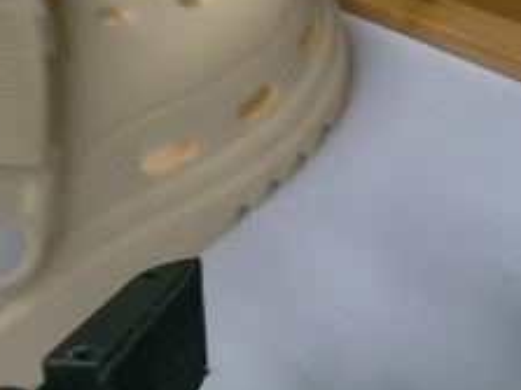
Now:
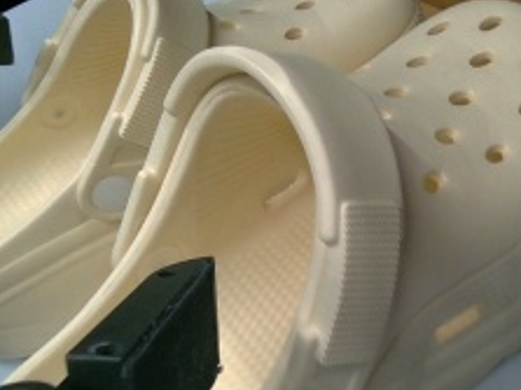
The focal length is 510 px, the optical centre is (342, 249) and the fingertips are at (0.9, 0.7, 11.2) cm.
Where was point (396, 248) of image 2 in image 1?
[37, 53]
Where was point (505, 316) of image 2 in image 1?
[227, 157]
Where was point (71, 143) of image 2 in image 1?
out of view
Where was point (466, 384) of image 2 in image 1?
[206, 227]
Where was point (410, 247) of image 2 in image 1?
[73, 65]
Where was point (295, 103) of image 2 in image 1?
out of view
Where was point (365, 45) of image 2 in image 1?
out of view
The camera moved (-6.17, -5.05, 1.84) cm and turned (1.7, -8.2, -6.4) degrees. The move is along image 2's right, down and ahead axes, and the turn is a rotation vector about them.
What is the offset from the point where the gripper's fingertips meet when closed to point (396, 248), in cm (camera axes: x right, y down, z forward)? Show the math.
In image 1: (37, 53)
Lens distortion: small
Corrected for the turn = (37, 53) rotated by (-1.7, 8.2, 6.4) degrees = (152, 56)
Shift in x = 152 − 396 = -244 px
Pixels from centre = 152 − 342 = -190 px
Depth = (focal length × move right − pixels from centre × move ahead) ÷ shift = (510 × (-6.17) − (-190) × 1.84) ÷ (-244) = (-3146.7 − (-349.6)) ÷ (-244) = -2797.1 ÷ (-244) = 11.5 cm
Right of the camera = (x − centre x) × depth ÷ focal length = (396 − 342) × 11.5 ÷ 510 = 1.2 cm
Down from the camera = (y − centre y) × depth ÷ focal length = (248 − 249) × 11.5 ÷ 510 = 0.0 cm
Offset = (right, down, depth) − fingertips = (1.2, 0.0, 11.5) − (0.9, 0.7, 11.2) = (0.3, -0.7, 0.3) cm
Between the fingers? yes
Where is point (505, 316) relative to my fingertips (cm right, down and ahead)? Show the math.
In image 1: (227, 157)
Lens distortion: small
Corrected for the turn = (227, 157) rotated by (-1.7, 8.2, 6.4) degrees = (312, 166)
Shift in x = 312 − 505 = -193 px
Pixels from centre = 312 − 342 = -30 px
Depth = (focal length × move right − pixels from centre × move ahead) ÷ shift = (510 × (-6.17) − (-30) × 1.84) ÷ (-193) = (-3146.7 − (-55.2)) ÷ (-193) = -3091.5 ÷ (-193) = 16.0 cm
Right of the camera = (x − centre x) × depth ÷ focal length = (505 − 342) × 16.0 ÷ 510 = 5.1 cm
Down from the camera = (y − centre y) × depth ÷ focal length = (316 − 249) × 16.0 ÷ 510 = 2.1 cm
Offset = (right, down, depth) − fingertips = (5.1, 2.1, 16.0) − (0.9, 0.7, 11.2) = (4.2, 1.4, 4.8) cm
Between the fingers? no
